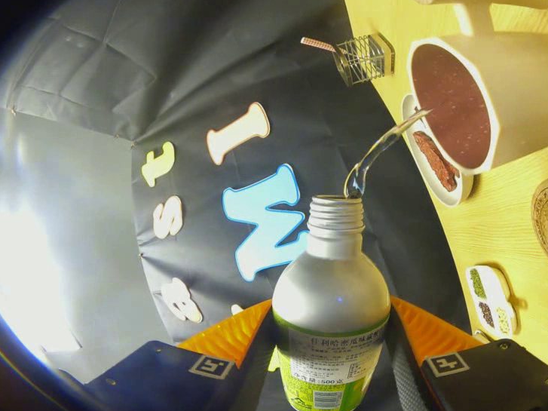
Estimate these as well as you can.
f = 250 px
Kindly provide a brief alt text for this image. Robot gripper holding a silver and green bottle near a table
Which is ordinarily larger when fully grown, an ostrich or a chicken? An ostrich is ordinarily much larger than a chicken.
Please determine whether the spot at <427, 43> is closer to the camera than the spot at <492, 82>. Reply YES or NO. NO
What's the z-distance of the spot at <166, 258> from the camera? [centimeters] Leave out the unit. 94.0
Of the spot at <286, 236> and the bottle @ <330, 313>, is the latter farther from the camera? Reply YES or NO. NO
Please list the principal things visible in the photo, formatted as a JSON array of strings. ["silver and green bottle", "orange and black gripper fingers", "white container with a dark reddish interior", "white dish holding reddish-brown food", "small sectioned dish with colourful contents", "wire holder", "decorative letters", "black sheet", "yellow wood-look surface"]
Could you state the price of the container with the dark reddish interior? The price of that container cannot be determined from the photo.
